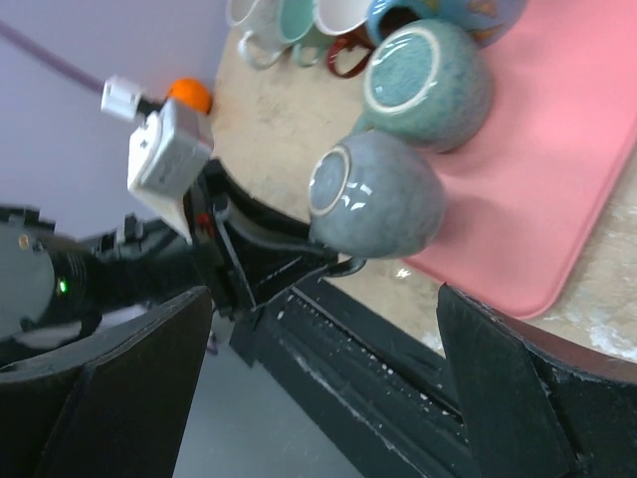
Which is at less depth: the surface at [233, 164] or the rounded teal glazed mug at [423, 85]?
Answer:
the rounded teal glazed mug at [423, 85]
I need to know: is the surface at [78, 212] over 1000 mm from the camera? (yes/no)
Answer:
no
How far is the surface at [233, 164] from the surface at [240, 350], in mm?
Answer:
about 299 mm
